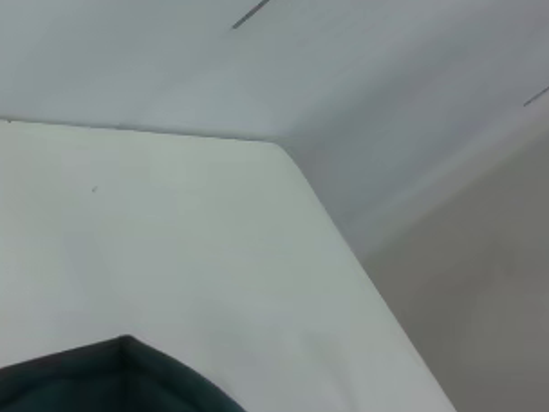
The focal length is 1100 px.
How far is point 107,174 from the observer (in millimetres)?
659

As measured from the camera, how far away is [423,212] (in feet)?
4.99

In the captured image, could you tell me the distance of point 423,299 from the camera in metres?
1.55

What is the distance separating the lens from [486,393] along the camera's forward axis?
1.53 metres

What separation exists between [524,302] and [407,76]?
2.126ft

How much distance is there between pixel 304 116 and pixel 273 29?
0.20 metres

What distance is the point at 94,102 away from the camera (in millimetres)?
647

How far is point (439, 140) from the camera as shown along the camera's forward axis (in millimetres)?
1203

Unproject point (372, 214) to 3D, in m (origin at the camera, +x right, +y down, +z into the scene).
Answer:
(0.121, 0.010, 1.376)

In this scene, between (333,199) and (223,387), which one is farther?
(333,199)

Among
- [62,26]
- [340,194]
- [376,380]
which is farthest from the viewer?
[340,194]

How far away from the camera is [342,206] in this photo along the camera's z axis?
4.102 ft

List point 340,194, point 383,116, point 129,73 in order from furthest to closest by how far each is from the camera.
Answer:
point 340,194 → point 383,116 → point 129,73

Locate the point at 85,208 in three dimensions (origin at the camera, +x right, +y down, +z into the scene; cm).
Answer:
(-10.7, 0.2, 61.8)

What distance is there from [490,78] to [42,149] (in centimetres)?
58.8

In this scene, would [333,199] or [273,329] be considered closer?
[273,329]

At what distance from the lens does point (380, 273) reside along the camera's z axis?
1571 millimetres

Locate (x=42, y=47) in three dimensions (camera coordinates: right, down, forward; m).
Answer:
(-0.118, -0.081, 0.552)

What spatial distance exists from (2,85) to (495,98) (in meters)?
0.72

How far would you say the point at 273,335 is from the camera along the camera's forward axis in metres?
0.71

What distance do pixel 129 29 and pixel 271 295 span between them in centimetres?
23.4

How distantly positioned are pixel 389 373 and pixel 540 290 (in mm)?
722
